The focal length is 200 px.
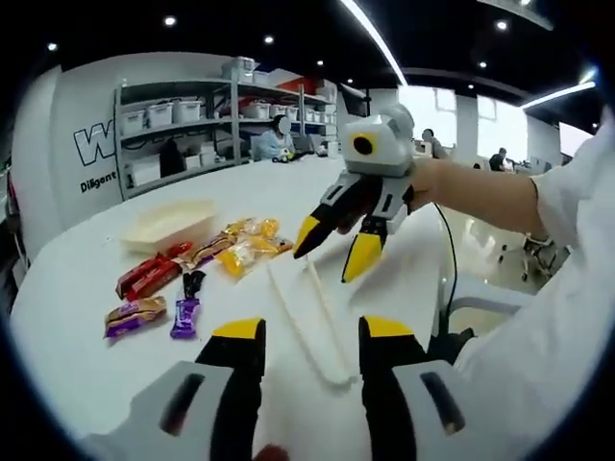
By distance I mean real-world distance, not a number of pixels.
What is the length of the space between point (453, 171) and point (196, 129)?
277.5 centimetres

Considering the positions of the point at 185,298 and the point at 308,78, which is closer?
the point at 185,298

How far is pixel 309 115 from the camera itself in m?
3.468

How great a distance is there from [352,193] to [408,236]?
130 millimetres

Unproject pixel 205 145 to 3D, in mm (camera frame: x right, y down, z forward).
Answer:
(-1332, -1056, 2125)

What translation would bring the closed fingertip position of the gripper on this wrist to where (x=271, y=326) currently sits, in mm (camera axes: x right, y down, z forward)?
(-31, 29, 29)

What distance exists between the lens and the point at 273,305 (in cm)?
17.5

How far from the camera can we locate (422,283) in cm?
19.2

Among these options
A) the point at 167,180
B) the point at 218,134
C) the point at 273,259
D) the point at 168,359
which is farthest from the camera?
the point at 218,134

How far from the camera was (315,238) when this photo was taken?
0.682 ft

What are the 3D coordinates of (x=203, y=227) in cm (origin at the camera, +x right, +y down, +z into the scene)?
(-17.5, -0.5, 29.4)

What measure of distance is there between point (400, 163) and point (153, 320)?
0.299 metres

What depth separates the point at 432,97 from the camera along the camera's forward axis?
11.506 feet

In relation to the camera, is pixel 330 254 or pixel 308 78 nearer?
pixel 330 254

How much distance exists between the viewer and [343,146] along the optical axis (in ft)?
0.707

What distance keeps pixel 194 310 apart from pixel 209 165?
243.9 centimetres

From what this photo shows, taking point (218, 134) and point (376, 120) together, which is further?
point (218, 134)

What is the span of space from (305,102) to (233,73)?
1.948m

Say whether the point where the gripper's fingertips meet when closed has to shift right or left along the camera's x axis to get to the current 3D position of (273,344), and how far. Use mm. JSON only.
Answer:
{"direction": "left", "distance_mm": 27}

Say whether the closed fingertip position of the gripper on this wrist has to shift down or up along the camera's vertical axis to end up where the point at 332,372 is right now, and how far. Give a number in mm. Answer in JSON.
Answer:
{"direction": "down", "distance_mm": 47}

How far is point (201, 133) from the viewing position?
89.08 inches

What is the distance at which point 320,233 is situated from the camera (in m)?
0.210

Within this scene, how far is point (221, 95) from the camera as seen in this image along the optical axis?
7.538 ft

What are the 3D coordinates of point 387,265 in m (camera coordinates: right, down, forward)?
(0.090, 0.042, 0.227)

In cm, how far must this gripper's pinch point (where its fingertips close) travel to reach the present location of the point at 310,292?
6.8

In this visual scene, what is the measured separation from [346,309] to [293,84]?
449.5 centimetres

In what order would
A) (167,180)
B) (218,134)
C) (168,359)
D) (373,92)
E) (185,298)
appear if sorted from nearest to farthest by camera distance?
(168,359) → (185,298) → (167,180) → (218,134) → (373,92)
